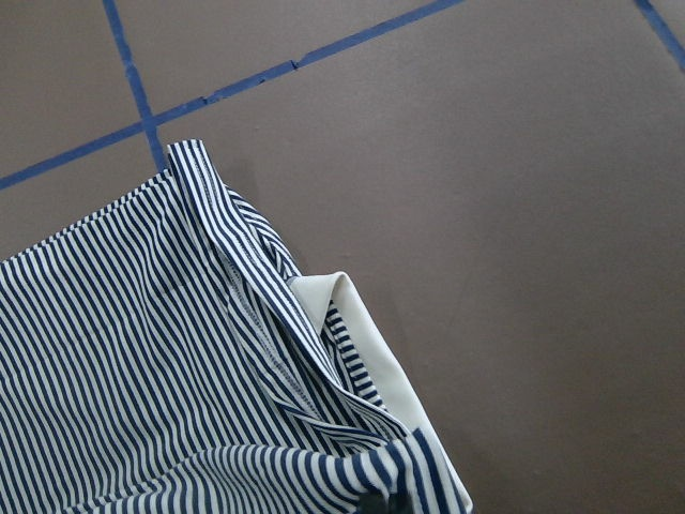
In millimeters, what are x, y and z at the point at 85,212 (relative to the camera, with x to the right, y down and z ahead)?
(-199, -33, 380)

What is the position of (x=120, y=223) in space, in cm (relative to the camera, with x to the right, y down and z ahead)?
(-16.0, -2.3, 35.4)

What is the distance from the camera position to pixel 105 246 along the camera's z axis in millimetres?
352

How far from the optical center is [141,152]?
0.389 meters

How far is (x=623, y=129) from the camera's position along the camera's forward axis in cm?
35.4

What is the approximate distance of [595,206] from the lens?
0.341m

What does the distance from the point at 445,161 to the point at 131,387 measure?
26.7 cm

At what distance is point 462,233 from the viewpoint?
1.133 ft

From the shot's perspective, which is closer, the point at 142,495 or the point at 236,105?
the point at 142,495

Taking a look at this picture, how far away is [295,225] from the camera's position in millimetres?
359

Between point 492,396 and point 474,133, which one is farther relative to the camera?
point 474,133

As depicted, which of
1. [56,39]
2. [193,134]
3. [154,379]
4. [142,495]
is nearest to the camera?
[142,495]

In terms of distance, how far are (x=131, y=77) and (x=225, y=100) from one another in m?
0.086

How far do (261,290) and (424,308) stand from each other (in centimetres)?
10.9

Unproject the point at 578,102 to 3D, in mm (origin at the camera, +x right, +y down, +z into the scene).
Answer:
(172, -112, 363)

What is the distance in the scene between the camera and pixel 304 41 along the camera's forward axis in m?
0.402

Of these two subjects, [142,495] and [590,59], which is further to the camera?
[590,59]

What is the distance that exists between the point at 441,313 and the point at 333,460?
5.09 inches

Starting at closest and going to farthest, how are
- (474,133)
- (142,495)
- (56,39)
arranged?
(142,495), (474,133), (56,39)

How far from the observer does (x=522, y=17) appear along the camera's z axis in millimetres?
387

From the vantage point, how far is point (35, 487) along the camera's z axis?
1.037 feet

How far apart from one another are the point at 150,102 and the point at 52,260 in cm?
14.6
